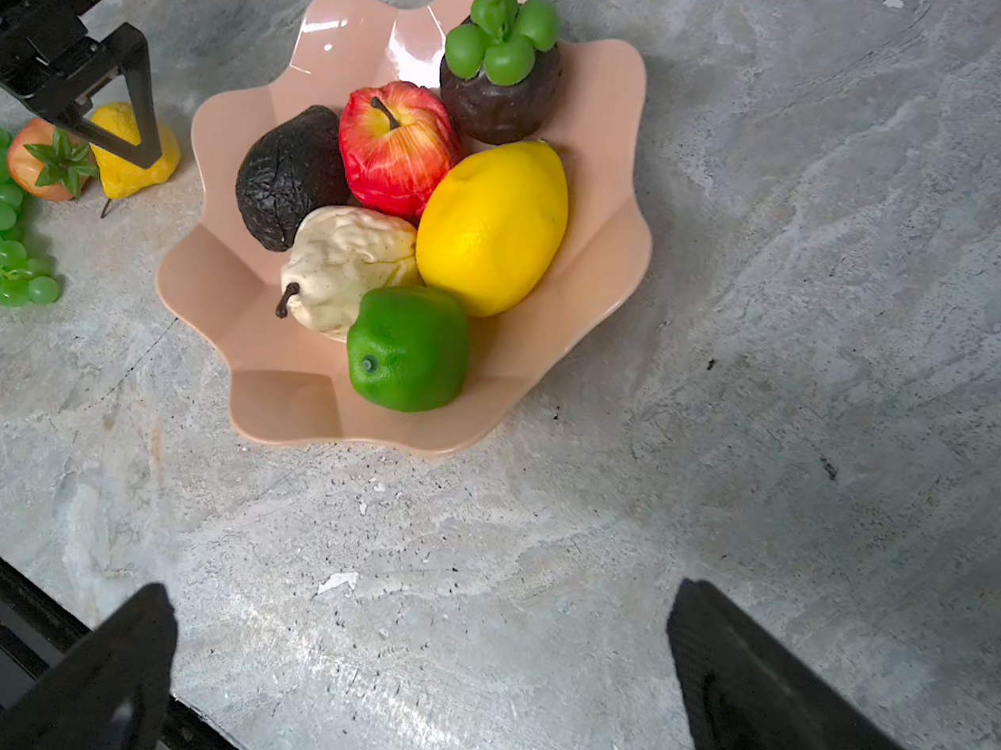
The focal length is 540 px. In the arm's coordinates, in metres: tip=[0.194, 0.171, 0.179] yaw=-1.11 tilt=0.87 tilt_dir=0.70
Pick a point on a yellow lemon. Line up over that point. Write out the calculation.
Yellow lemon: at (497, 210)
Spot straight below the gripper: (517, 561)
Gap right in the image ≈ 0.008 m, ignoring height (the point only appears left of the landing spot because of the viewpoint)
Gap up in the image ≈ 0.131 m
Image right, in the arm's axes = (cos(yaw), sin(yaw)) = (cos(-1.11), sin(-1.11)) = (0.445, -0.896)
Image up, in the arm's axes = (-sin(yaw), cos(yaw)) = (0.896, 0.445)
Move = gap right × image right + gap up × image up = 0.008 × (0.445, -0.896) + 0.131 × (0.896, 0.445) = (0.121, 0.051) m
New position = tip + move = (0.194, 0.171) + (0.121, 0.051) = (0.315, 0.222) m
Length of the move = √(0.121² + 0.051²) = 0.131 m
Lined up to begin with (within 0.02 m)? 0.131 ≥ 0.02, so no
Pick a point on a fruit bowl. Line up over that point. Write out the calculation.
Fruit bowl: at (364, 42)
Spot straight below the gripper: (517, 561)
Gap right in the image ≈ -0.066 m
Gap up in the image ≈ 0.264 m
Image right, in the arm's axes = (cos(yaw), sin(yaw)) = (cos(-1.11), sin(-1.11)) = (0.445, -0.896)
Image up, in the arm's axes = (-sin(yaw), cos(yaw)) = (0.896, 0.445)
Move = gap right × image right + gap up × image up = -0.066 × (0.445, -0.896) + 0.264 × (0.896, 0.445) = (0.207, 0.177) m
New position = tip + move = (0.194, 0.171) + (0.207, 0.177) = (0.401, 0.348) m
Length of the move = √(0.207² + 0.177²) = 0.272 m
Lined up to begin with (within 0.02 m)? 0.272 ≥ 0.02, so no
